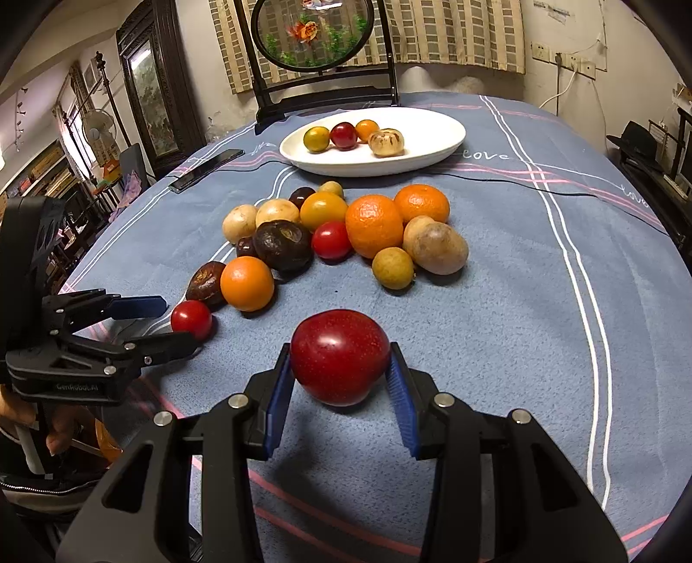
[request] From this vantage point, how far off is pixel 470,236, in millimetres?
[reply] 191 millimetres
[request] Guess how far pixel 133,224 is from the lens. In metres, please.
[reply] 0.364 metres
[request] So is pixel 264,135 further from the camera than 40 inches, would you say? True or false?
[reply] False
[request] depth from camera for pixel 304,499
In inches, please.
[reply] 3.4 inches
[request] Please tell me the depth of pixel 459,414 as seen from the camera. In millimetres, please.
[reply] 66 millimetres
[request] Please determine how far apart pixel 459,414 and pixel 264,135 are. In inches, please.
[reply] 24.3 inches
